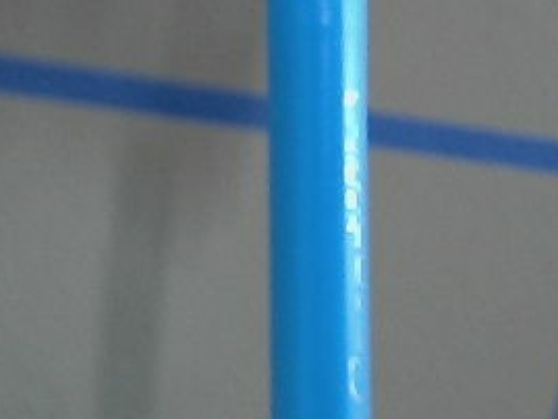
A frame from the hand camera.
The camera's distance to the spot at (189, 40) comes out to twenty-six centimetres.
Out of the spot at (301, 175) and the spot at (30, 135), the one further from the camera is the spot at (30, 135).
The blue pen at pixel (318, 293) appears at a camera distance of fifteen centimetres.
The spot at (200, 283) appears at a camera distance of twenty-seven centimetres.
Subtracting the depth of the spot at (281, 135) from that of the spot at (424, 272) gives fourteen centimetres.
